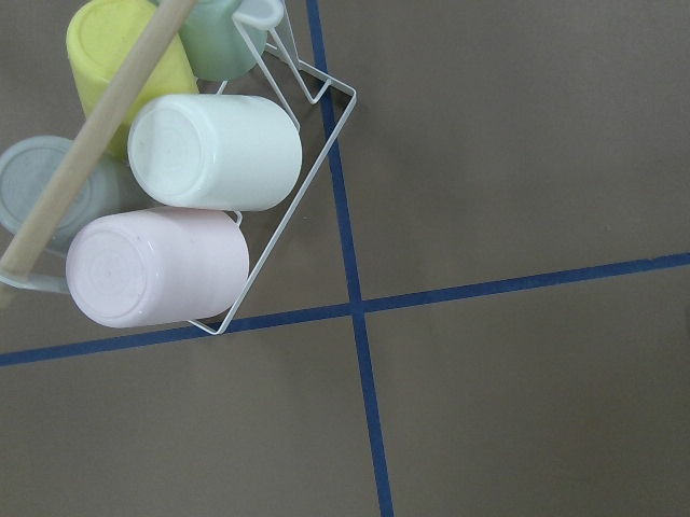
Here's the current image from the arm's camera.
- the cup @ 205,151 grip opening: 6.2 centimetres
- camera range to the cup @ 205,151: 25.4 centimetres
